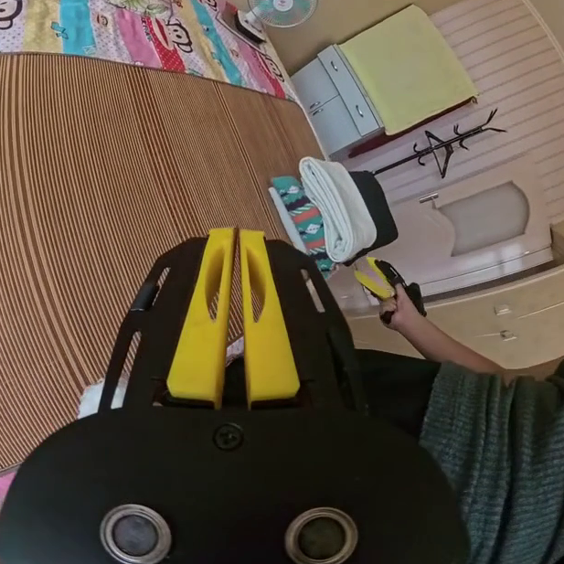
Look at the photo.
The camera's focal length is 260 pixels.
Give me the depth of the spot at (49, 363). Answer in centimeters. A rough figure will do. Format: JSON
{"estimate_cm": 31}

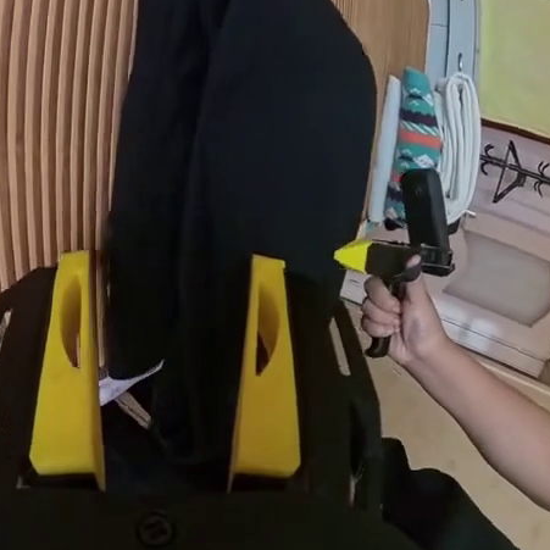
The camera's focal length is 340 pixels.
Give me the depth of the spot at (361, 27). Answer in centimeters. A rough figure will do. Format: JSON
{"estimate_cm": 45}

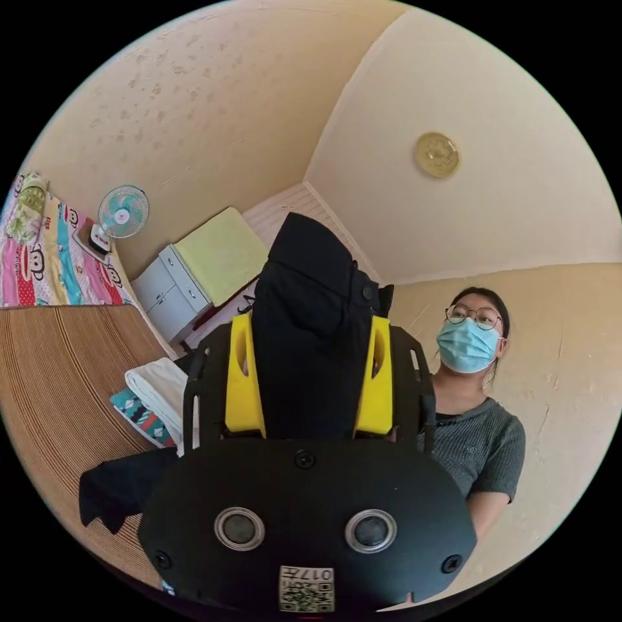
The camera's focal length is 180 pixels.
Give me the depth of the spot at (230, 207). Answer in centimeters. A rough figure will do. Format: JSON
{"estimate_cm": 180}

